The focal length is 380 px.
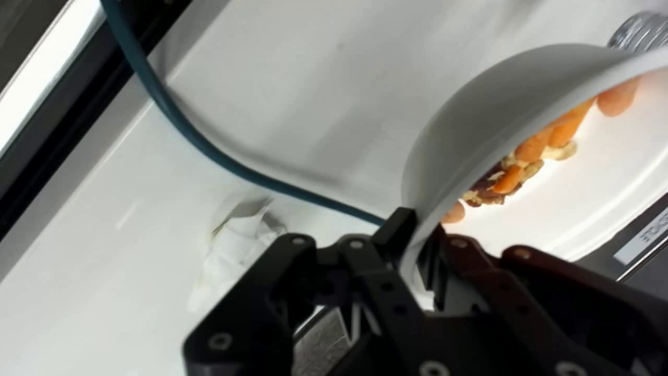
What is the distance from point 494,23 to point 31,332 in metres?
0.404

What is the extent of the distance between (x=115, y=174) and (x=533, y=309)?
8.64 inches

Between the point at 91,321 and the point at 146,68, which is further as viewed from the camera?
the point at 91,321

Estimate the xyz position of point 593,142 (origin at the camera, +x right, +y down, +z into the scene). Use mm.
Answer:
(144, -26, 215)

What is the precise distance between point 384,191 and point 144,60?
239mm

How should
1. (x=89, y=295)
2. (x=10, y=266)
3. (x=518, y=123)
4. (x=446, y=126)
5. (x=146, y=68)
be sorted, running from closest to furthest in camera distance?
(x=518, y=123), (x=446, y=126), (x=146, y=68), (x=10, y=266), (x=89, y=295)

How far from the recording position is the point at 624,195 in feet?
0.735

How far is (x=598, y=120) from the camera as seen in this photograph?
0.676 ft

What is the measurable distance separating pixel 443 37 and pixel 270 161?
0.158m

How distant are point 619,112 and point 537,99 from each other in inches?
4.37

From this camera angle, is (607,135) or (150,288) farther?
(150,288)

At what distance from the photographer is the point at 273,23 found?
0.686 ft

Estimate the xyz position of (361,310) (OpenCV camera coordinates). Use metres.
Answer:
(0.007, 0.035, 0.109)

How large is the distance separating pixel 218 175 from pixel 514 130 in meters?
0.190

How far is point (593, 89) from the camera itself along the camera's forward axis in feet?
0.372

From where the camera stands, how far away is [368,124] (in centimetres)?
29.9

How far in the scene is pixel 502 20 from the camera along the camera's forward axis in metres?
0.308

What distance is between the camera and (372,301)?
94 mm

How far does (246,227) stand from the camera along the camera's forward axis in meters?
0.292

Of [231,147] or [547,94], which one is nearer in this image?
[547,94]

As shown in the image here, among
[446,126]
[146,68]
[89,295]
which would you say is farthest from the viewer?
[89,295]

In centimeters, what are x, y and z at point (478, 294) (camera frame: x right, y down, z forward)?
(3.6, 2.6, 9.6)

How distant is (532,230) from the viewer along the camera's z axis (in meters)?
0.246
